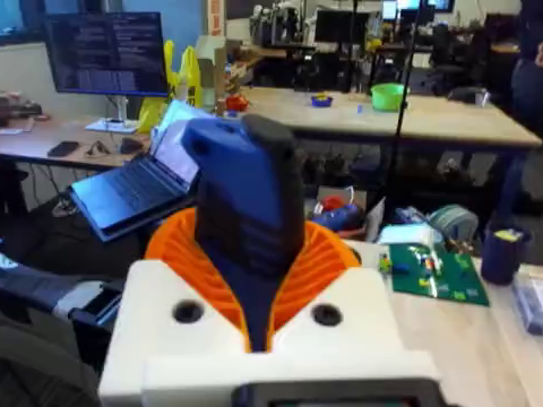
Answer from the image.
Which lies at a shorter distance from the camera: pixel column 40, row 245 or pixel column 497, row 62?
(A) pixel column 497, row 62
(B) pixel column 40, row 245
B
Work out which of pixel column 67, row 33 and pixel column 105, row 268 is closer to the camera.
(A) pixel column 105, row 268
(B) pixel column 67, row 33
B
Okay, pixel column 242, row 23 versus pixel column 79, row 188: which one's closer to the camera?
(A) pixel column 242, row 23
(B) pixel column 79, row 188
B
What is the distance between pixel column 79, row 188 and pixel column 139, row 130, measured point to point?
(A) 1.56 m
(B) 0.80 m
B
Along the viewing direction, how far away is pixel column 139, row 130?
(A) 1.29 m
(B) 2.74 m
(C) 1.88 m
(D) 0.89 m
C
